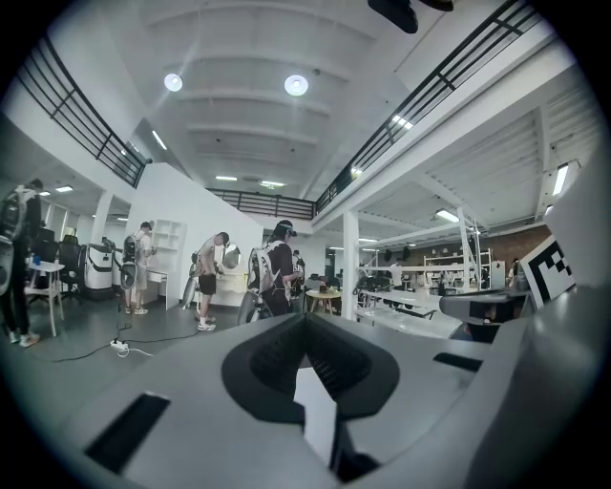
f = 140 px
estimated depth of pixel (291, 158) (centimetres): 633.1
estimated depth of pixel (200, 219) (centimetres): 301.6
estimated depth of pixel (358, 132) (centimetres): 427.6
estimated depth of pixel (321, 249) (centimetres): 666.2
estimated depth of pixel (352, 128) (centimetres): 418.9
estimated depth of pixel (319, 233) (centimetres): 581.0
